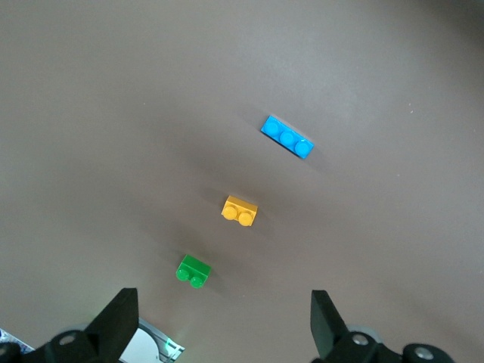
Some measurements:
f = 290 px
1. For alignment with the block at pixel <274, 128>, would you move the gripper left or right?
Right.
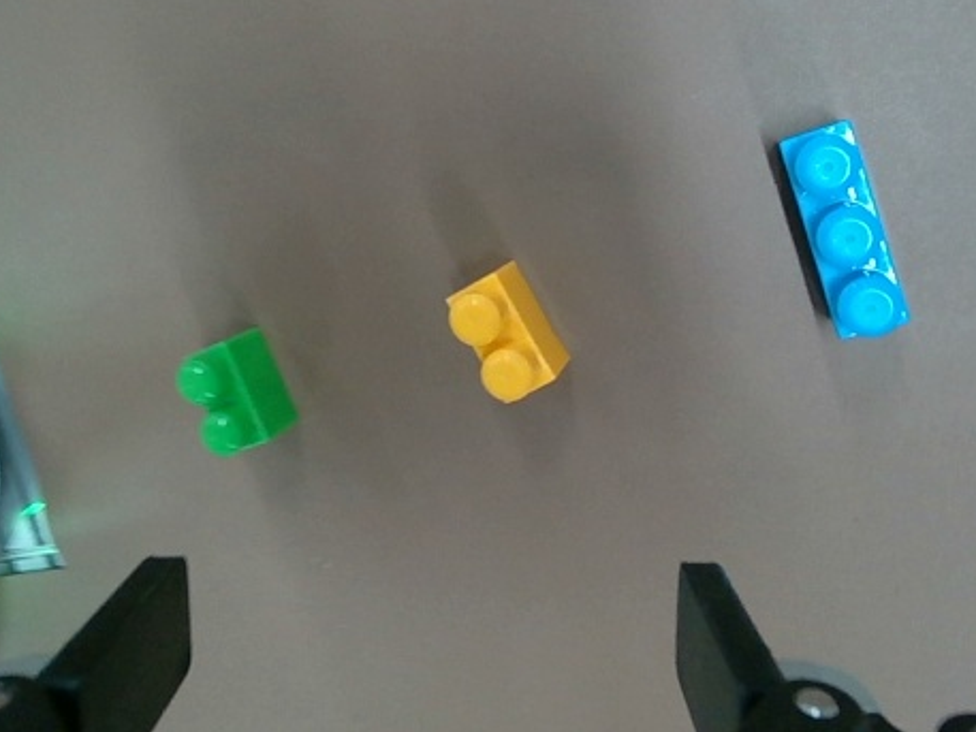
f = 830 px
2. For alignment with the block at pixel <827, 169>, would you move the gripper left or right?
Right.
